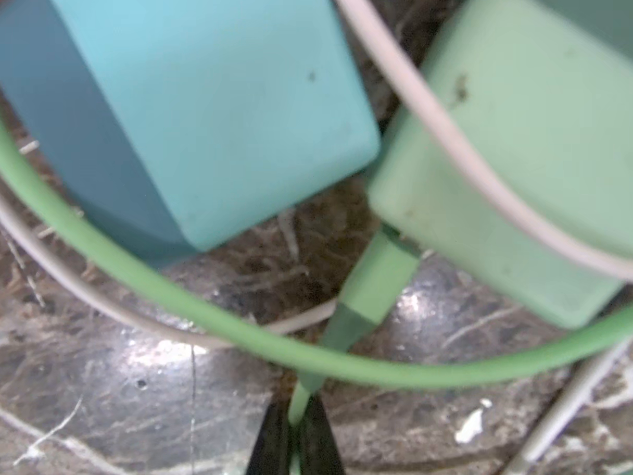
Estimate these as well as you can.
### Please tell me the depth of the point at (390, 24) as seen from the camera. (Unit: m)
Close to 0.066 meters.

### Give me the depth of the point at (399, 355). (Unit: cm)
The camera is 9.3 centimeters from the point at (399, 355).

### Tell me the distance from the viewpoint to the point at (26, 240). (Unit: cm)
Around 6.6 centimeters.

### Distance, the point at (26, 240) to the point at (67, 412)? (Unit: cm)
They're about 5.4 centimeters apart.

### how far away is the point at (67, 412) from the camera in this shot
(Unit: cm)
I'd estimate 9.5 centimeters.

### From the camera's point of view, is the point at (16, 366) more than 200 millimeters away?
nope

